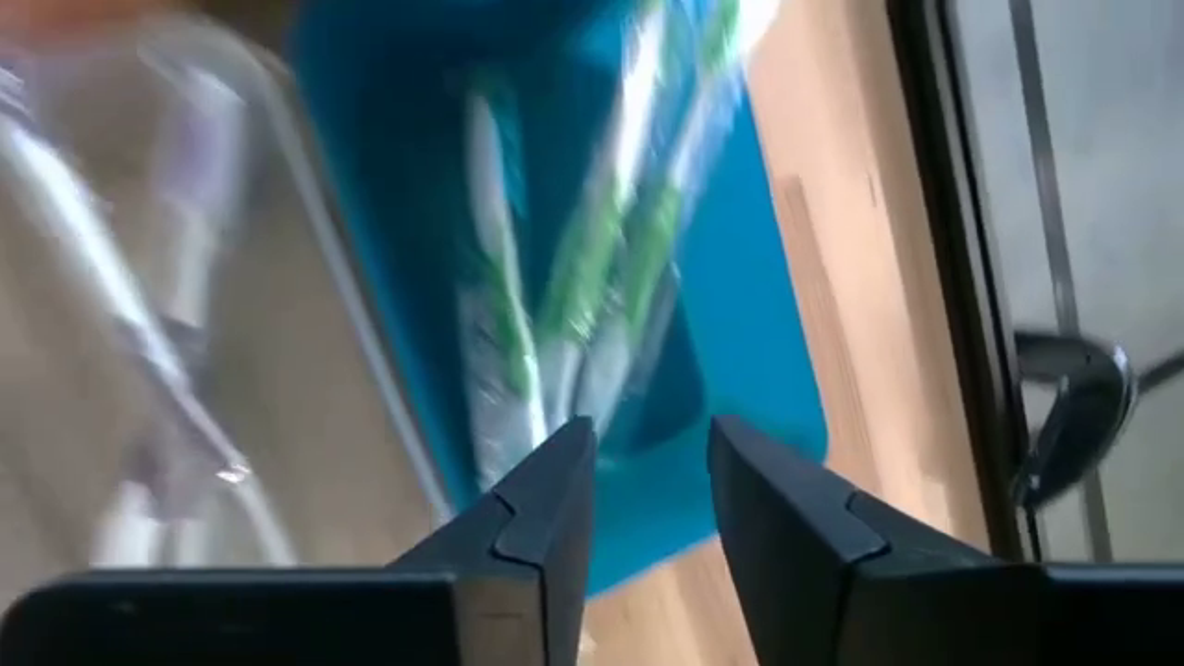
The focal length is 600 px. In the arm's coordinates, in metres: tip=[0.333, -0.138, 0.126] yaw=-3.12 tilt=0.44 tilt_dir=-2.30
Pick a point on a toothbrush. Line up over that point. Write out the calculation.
Toothbrush: at (574, 296)
Going straight down, the gripper lands at: (541, 373)
Gap right in the picture ≈ 0.009 m
Gap up in the picture ≈ 0.027 m
Picture right, in the arm's axes = (cos(yaw), sin(yaw)) = (cos(-3.12), sin(-3.12)) = (-1.000, -0.022)
Picture up, in the arm's axes = (-sin(yaw), cos(yaw)) = (0.022, -1.000)
Move = gap right × picture right + gap up × picture up = 0.009 × (-1.000, -0.022) + 0.027 × (0.022, -1.000) = (-0.008, -0.027) m
Target = tip + move = (0.333, -0.138) + (-0.008, -0.027) = (0.325, -0.165) m
Length of the move = √((-0.008)² + (-0.027)²) = 0.028 m
Lined up already (within 0.02 m)? 0.028 ≥ 0.02, so no
